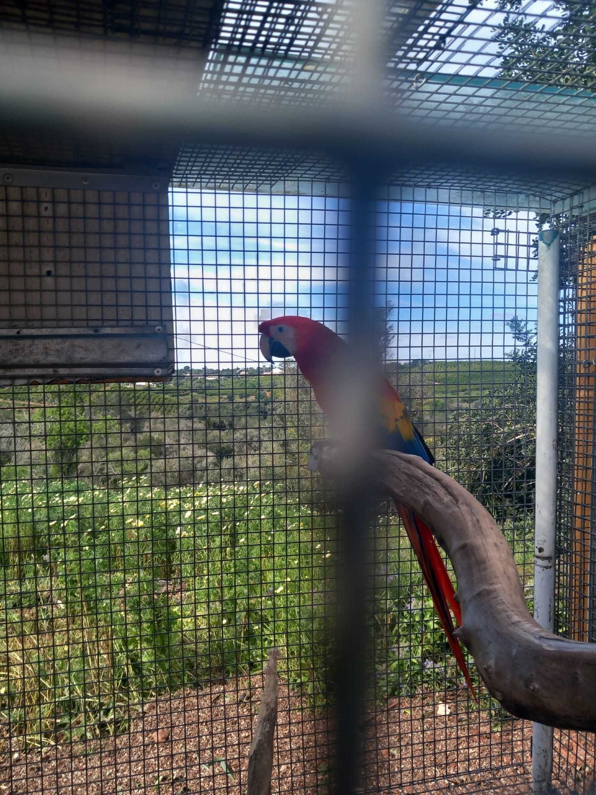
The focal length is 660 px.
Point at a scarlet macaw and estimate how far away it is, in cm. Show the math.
Pixel: (392, 435)
Edge pixels: (290, 315), (474, 696)
Size in the image = sqrt((474 - 290)^2 + (696 - 315)^2) = 423 px
Physical size: about 79.0 cm
Depth = focal length * physical size / size in the image = 660 * 79.0 / 423 = 123.3 cm
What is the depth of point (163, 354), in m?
1.171
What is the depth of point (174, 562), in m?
1.711
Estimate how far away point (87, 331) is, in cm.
115.0
